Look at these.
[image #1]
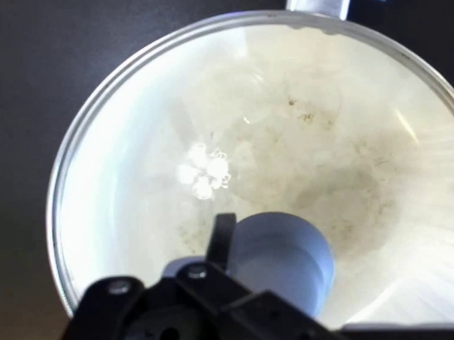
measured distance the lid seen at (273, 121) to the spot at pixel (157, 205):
11 centimetres.
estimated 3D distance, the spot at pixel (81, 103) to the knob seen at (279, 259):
20 centimetres.
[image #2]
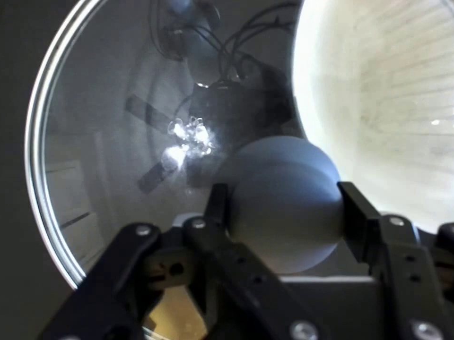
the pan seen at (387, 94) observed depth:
24 centimetres.
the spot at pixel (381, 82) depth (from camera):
24 centimetres.
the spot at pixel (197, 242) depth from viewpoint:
11 centimetres.
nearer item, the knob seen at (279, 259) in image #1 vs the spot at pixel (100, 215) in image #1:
The knob seen at (279, 259) in image #1.
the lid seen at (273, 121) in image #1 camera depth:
31 centimetres.
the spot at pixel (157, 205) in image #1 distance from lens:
34 centimetres.
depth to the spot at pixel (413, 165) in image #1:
29 centimetres.
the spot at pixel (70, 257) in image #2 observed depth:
21 centimetres.
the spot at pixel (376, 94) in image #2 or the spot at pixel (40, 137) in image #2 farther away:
The spot at pixel (376, 94) in image #2.
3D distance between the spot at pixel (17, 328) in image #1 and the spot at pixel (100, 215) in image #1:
16 centimetres.
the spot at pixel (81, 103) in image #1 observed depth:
33 centimetres.
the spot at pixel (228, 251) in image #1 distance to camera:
13 centimetres.
